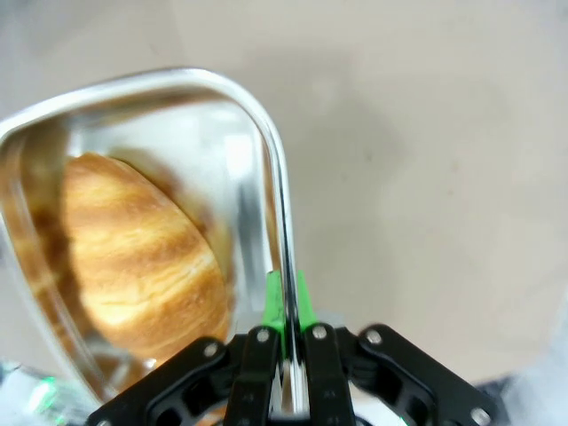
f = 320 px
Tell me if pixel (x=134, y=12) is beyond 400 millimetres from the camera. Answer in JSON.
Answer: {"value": false}
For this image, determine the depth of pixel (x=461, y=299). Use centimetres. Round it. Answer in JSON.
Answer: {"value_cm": 29}
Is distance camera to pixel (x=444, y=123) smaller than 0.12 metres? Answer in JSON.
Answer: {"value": false}
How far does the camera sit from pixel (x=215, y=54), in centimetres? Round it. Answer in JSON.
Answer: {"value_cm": 22}
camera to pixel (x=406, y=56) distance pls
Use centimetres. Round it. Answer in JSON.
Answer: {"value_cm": 22}
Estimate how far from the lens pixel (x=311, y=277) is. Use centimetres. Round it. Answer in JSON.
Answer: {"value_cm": 28}
